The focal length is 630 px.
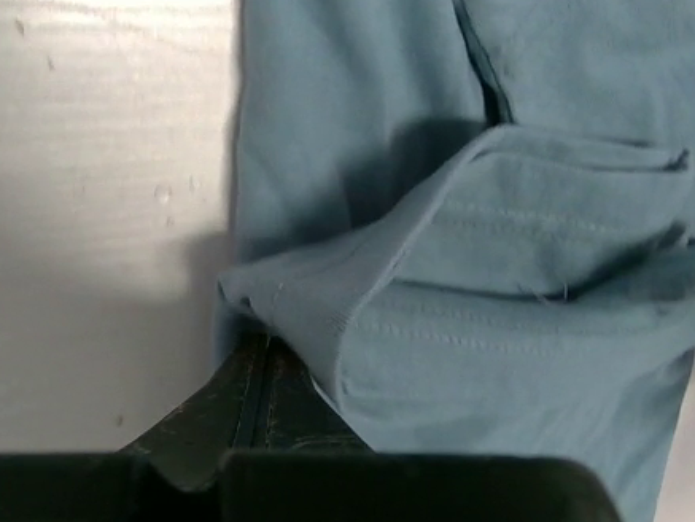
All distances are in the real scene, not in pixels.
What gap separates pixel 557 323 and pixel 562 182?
0.04 meters

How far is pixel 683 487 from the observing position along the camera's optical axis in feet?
1.30

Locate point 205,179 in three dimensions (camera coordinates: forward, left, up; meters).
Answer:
(0.141, 0.032, 0.019)

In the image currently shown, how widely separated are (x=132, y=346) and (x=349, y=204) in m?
0.06

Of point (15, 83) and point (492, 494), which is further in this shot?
point (15, 83)

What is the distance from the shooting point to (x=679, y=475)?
386 mm

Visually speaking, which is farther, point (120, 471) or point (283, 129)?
point (283, 129)

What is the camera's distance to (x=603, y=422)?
0.26 meters

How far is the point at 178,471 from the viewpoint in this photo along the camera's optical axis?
0.224 feet

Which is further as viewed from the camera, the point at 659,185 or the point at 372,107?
the point at 659,185

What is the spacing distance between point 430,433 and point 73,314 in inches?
3.94

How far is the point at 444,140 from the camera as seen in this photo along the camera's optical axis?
0.16 metres

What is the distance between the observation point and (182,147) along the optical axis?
0.442 ft

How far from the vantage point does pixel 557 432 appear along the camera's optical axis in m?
0.23

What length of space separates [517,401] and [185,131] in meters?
0.12

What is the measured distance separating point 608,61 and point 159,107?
11.6 cm

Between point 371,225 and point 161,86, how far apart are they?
0.06 m

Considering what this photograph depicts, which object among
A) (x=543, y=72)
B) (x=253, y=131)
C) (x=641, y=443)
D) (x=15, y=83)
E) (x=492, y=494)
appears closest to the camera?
(x=492, y=494)

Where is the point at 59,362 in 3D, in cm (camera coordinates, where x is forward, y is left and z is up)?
(13.7, 6.6, -2.3)

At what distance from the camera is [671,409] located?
11.30 inches

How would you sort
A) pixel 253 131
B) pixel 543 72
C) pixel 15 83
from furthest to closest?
pixel 543 72, pixel 253 131, pixel 15 83

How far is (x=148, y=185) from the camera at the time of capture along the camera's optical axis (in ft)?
0.44

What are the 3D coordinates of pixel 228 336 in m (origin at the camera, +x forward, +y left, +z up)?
(0.151, 0.029, -0.019)
